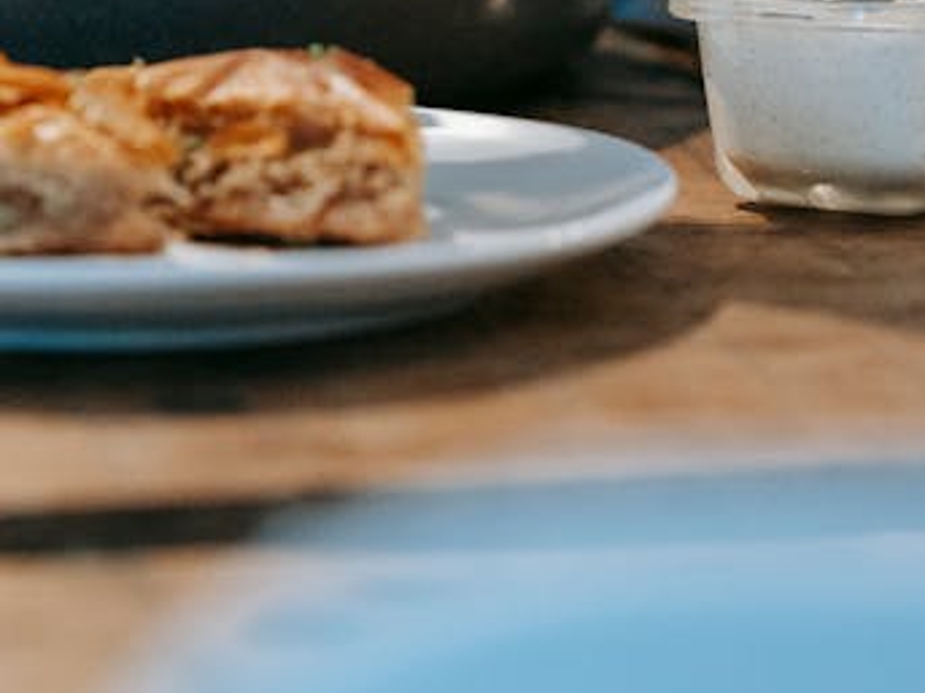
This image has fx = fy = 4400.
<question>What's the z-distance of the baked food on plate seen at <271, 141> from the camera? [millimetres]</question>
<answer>Around 870 mm</answer>
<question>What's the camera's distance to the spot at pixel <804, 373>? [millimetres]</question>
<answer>Around 845 mm</answer>
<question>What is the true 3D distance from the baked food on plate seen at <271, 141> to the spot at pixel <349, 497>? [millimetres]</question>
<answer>Around 111 mm</answer>
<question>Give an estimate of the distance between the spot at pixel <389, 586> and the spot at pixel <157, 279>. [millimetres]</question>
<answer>Around 102 mm</answer>
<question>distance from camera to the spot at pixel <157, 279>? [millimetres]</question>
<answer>Around 827 mm</answer>
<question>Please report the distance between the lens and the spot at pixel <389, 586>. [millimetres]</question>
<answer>Around 749 mm</answer>
